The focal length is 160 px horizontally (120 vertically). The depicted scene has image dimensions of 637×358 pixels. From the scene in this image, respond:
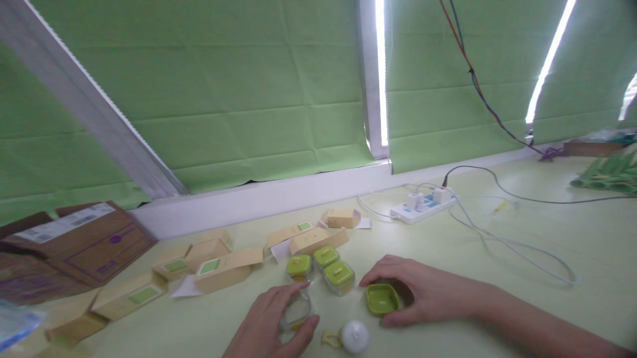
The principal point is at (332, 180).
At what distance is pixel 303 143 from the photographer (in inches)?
23.69

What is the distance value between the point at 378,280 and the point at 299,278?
0.457ft

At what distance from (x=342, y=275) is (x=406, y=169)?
547 millimetres

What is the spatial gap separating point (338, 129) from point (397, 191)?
0.388 metres

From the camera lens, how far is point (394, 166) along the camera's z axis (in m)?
0.624

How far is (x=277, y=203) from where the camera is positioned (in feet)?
1.797

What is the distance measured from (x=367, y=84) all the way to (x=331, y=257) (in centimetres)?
68.2

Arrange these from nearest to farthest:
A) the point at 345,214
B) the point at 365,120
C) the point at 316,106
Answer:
the point at 345,214 < the point at 316,106 < the point at 365,120

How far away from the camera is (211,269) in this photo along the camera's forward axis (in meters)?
0.311

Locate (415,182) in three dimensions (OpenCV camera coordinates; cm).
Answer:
(35.3, 0.9, 68.7)

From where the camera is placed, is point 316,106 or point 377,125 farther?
point 377,125

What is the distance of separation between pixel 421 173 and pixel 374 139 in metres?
0.278

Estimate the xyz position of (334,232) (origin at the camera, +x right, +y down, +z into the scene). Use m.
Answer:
(0.004, 0.156, 0.374)

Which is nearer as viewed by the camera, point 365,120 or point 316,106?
point 316,106

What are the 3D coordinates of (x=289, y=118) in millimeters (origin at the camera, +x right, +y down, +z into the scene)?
(-143, -282, 546)

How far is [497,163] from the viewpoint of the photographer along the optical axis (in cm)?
77.7

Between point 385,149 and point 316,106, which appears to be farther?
point 385,149

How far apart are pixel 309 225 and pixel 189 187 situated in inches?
20.27

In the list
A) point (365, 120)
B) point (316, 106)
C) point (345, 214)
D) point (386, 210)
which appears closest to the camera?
point (345, 214)

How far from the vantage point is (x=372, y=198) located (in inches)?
22.54

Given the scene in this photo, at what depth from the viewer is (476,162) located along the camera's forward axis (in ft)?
2.450

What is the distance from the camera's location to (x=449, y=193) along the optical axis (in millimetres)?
476

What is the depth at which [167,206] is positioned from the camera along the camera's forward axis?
0.517m
